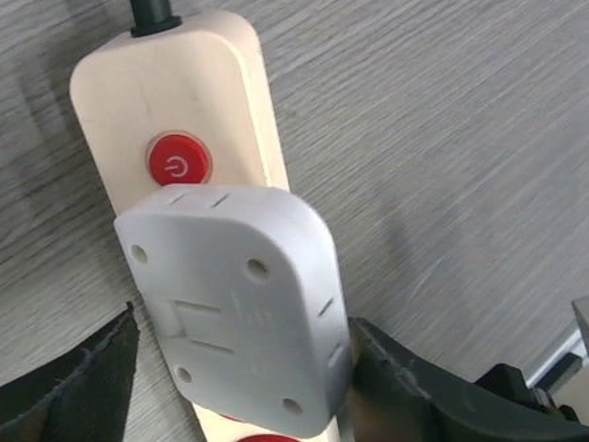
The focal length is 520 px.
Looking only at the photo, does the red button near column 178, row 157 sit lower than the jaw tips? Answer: no
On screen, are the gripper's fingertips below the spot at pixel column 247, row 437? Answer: no
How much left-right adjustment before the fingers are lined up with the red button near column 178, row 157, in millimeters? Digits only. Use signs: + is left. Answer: 15
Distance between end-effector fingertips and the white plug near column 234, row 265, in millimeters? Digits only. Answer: 42
